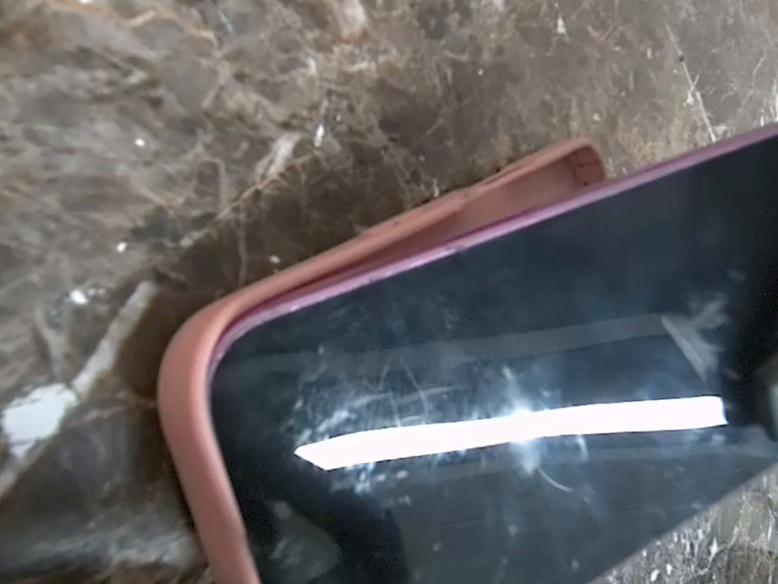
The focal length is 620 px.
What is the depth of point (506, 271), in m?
0.111
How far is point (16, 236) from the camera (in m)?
0.083
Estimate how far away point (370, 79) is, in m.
0.132
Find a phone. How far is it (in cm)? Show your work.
Location: (473, 423)
Opposite edges: (474, 231), (594, 578)
Span in pixels = √((594 - 474)² + (578 - 231)²) = 367 px
True span ≈ 7.1 cm
Depth = focal length × true span / span in pixels = 620 × 7.1 / 367 = 12.0 cm
